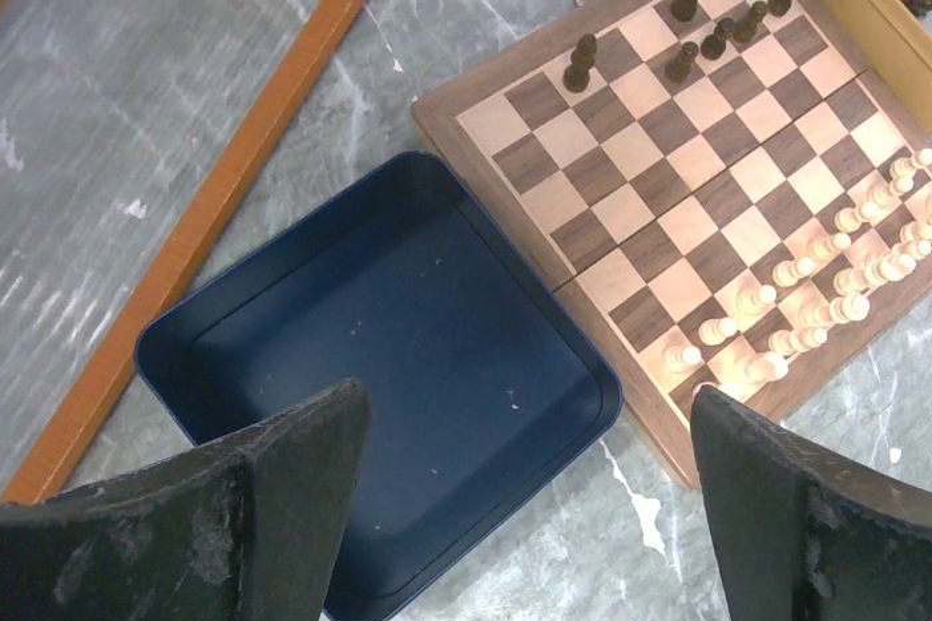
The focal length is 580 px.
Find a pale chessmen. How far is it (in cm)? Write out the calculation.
Pixel: (790, 271)
Edges: (774, 280), (813, 260)
Size in the image = sqrt((813 - 774)**2 + (280 - 260)**2) = 44 px
True size ~ 2.9 cm
Distance from the camera = focal length * true size / size in the image = 580 * 2.9 / 44 = 38.2 cm
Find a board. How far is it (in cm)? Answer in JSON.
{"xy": [660, 185], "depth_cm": 36.1}
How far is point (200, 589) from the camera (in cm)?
7.7
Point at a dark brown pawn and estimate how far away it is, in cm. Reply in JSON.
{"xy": [582, 60], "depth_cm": 33.8}
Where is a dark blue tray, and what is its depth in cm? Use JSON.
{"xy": [394, 298], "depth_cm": 34.8}
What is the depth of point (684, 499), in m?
0.358
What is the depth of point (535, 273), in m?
0.323
